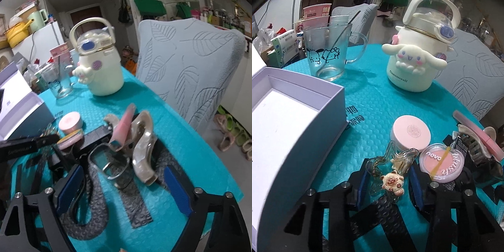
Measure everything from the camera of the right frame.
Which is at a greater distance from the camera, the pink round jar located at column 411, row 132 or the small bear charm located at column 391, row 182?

The pink round jar.

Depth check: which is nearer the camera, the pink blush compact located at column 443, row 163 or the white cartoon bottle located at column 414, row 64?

The pink blush compact.

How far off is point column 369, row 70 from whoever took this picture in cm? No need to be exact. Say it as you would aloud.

Twenty-five centimetres.

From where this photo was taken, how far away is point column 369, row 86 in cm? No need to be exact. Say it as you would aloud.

Twenty-one centimetres.

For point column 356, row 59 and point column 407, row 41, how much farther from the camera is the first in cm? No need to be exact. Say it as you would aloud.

Seven centimetres.

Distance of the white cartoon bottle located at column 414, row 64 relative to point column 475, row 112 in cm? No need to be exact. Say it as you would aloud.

Twenty-nine centimetres.

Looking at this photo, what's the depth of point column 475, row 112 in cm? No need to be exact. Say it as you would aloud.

Twenty-eight centimetres.

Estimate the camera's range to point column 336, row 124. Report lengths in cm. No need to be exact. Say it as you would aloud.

Twelve centimetres.

